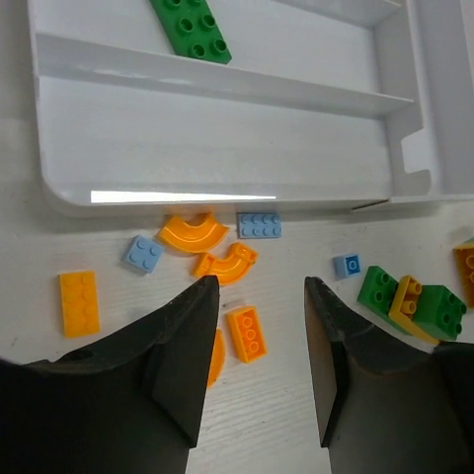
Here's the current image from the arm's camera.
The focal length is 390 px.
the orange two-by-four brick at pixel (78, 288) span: 3 centimetres
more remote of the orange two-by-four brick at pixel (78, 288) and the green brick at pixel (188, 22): The green brick
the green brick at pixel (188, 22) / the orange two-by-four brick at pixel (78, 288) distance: 17 centimetres
